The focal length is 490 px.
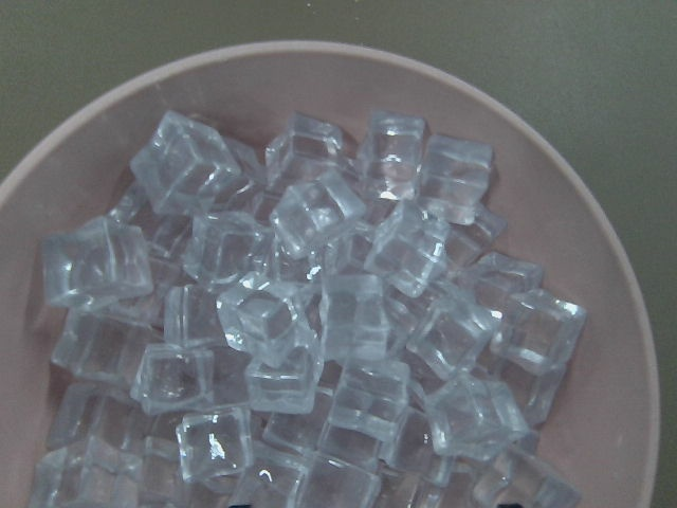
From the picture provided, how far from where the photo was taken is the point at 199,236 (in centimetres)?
16.6

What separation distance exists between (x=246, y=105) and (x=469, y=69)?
0.498 ft

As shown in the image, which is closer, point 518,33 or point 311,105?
point 311,105

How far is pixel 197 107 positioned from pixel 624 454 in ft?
0.563

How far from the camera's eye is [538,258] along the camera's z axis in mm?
182

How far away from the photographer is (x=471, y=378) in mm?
170

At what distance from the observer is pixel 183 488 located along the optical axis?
16.9 centimetres

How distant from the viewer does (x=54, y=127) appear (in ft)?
0.729

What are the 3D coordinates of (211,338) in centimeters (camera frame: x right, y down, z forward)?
(-4.5, 2.8, 17.1)

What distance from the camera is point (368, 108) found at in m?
0.171

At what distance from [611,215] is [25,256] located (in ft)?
0.882

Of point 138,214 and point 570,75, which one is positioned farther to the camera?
point 570,75

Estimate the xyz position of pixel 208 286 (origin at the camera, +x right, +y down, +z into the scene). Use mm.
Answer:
(-45, 10, 169)

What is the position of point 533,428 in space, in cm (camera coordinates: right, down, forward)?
(7.2, 6.4, 18.3)

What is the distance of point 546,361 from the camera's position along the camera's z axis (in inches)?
6.77

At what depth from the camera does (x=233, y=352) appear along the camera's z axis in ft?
0.572

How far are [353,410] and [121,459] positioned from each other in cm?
7.9

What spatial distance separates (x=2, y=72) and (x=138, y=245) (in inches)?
5.32

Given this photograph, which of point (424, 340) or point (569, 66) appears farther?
point (569, 66)

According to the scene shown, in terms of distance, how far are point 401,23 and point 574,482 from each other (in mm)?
225

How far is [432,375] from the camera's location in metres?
0.176
